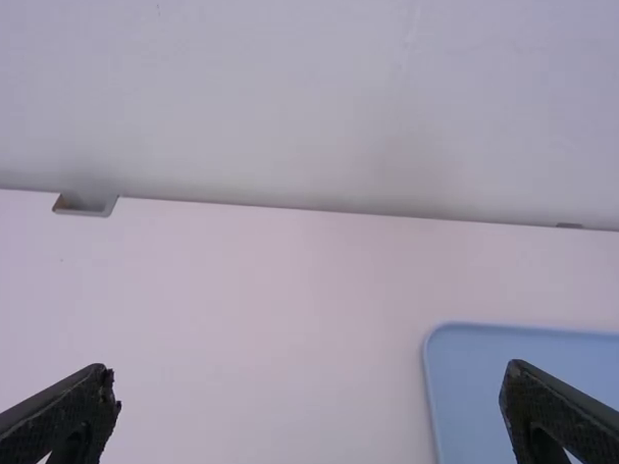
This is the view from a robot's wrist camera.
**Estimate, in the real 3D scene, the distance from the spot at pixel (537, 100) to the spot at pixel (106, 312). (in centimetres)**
I'd say 44.6 cm.

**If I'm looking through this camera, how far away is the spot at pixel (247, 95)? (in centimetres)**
38.0 cm, roughly.

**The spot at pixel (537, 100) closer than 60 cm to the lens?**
yes

